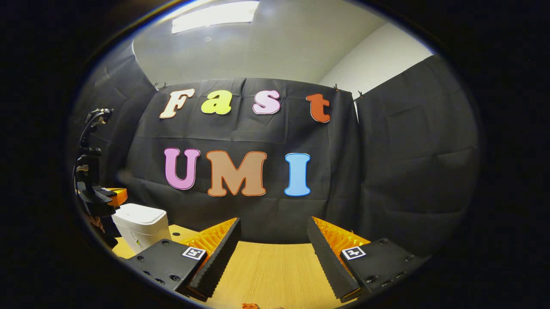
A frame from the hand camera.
(1) Of the bare wooden table at pixel (266,266) and pixel (209,190), which is a longer way from the camera?
Solution: I think pixel (209,190).
(2) For pixel (292,82) and pixel (323,171), how much farther from the camera is the first, in cm?
Solution: Pixel (292,82) sits 16.3 centimetres further back.
(3) what depth is pixel (259,137) at
(in cm)
Solution: It's about 82.6 centimetres away.
(4) What's the z-distance of pixel (301,111) from the camera, in cm?
Solution: It's about 87.5 centimetres away.
(5) At what distance from the camera does pixel (259,134) appear, in cm?
Solution: 83.1 centimetres, roughly.
(6) Compute the depth of pixel (370,126) in camera coordinates. (in cm)
Solution: I'd say 75.2 centimetres.
